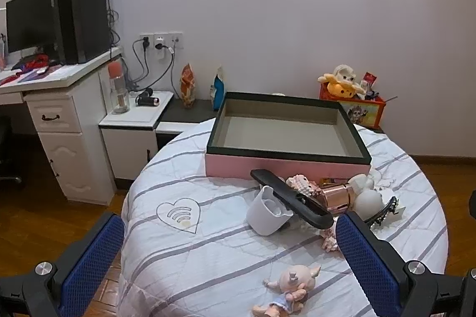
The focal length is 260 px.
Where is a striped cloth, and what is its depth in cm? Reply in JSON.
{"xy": [192, 265], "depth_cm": 28.9}
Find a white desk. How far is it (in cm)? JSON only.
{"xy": [39, 91], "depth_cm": 90.9}
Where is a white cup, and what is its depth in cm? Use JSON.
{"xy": [267, 210], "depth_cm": 31.9}
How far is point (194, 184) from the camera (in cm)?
41.6
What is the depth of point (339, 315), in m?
0.222
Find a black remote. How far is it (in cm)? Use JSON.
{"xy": [292, 199], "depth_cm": 32.6}
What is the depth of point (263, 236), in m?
0.330
